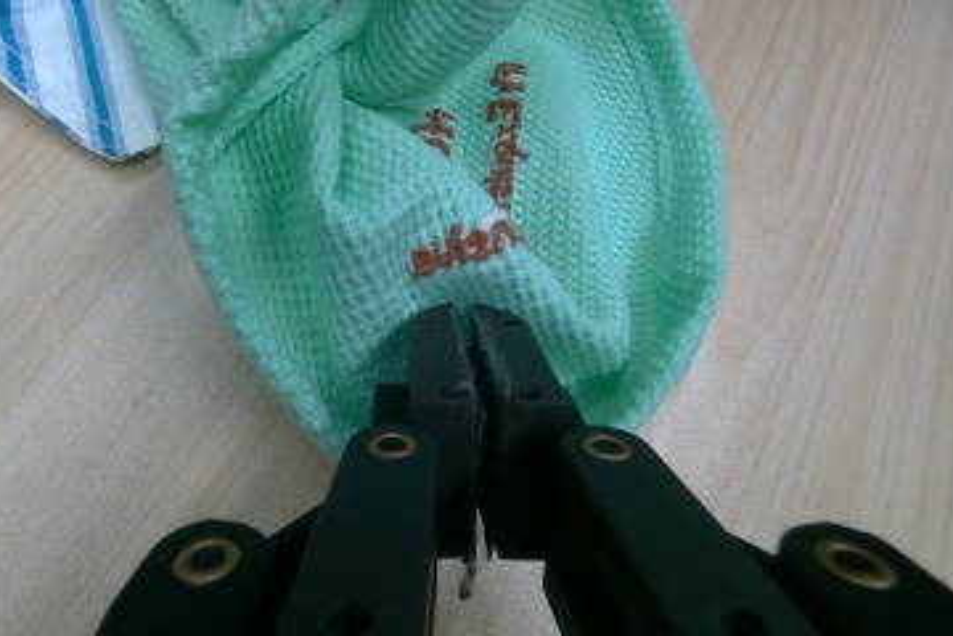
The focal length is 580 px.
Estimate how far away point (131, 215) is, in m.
0.11
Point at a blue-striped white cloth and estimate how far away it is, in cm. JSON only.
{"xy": [48, 46], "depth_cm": 12.0}
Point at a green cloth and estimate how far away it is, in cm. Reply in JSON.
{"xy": [435, 152], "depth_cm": 10.0}
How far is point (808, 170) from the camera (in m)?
0.15
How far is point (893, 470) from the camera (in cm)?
12.6
